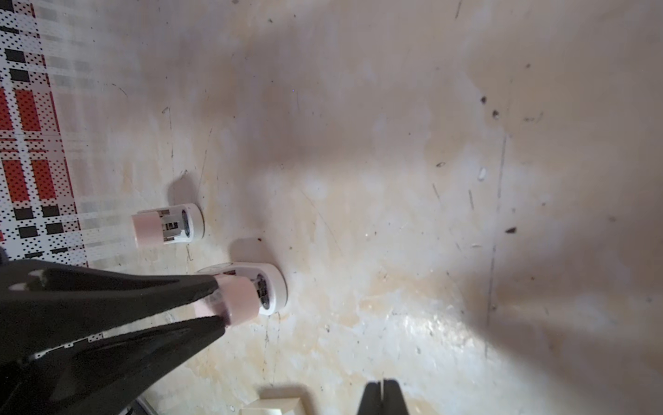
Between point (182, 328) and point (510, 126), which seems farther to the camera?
point (182, 328)

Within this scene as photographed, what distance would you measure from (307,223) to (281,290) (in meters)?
0.04

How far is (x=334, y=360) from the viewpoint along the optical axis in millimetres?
158

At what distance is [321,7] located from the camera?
13.4 centimetres

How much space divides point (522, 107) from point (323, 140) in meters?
0.08

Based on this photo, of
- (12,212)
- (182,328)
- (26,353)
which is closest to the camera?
(26,353)

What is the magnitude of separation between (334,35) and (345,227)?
0.07 meters

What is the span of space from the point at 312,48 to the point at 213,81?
0.09 m

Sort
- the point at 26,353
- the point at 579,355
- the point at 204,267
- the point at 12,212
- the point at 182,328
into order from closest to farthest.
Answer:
1. the point at 579,355
2. the point at 26,353
3. the point at 182,328
4. the point at 204,267
5. the point at 12,212

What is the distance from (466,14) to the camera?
0.299 ft

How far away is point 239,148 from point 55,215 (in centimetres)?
67.4

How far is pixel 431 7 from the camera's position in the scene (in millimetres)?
99

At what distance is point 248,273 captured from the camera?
185 millimetres

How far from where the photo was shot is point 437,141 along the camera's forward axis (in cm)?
10.2

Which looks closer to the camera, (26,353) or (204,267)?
(26,353)

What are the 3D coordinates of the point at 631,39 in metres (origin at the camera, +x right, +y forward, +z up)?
(0.069, 0.064, 0.036)

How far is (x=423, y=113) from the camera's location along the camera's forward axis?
0.10 m

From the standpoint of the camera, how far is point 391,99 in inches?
4.50

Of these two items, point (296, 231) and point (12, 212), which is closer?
point (296, 231)

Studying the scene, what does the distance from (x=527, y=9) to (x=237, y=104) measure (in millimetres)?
155

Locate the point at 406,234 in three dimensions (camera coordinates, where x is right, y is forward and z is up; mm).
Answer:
(29, 116, -10)

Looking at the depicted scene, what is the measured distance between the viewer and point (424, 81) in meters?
0.10

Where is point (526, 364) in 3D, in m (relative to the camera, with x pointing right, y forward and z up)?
(0.062, 0.088, -0.047)
